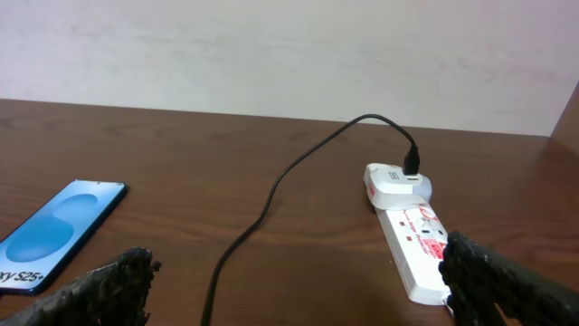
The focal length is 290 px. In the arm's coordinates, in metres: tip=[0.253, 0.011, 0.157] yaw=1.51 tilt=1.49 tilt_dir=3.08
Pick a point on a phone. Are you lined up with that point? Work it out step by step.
Phone: at (39, 248)
Going straight down, the gripper lands: below the image
Gap right in the image ≈ -0.232 m
Gap up in the image ≈ 0.138 m
Image right, in the arm's axes = (cos(yaw), sin(yaw)) = (cos(1.51), sin(1.51)) = (0.061, 0.998)
Image up, in the arm's axes = (-sin(yaw), cos(yaw)) = (-0.998, 0.061)
Move = gap right × image right + gap up × image up = -0.232 × (0.061, 0.998) + 0.138 × (-0.998, 0.061) = (-0.152, -0.223) m
Goal = tip + move = (0.253, 0.011) + (-0.152, -0.223) = (0.101, -0.212) m
Length of the move = √((-0.152)² + (-0.223)²) = 0.270 m
Lined up (within 0.02 m)? 0.270 ≥ 0.02, so no
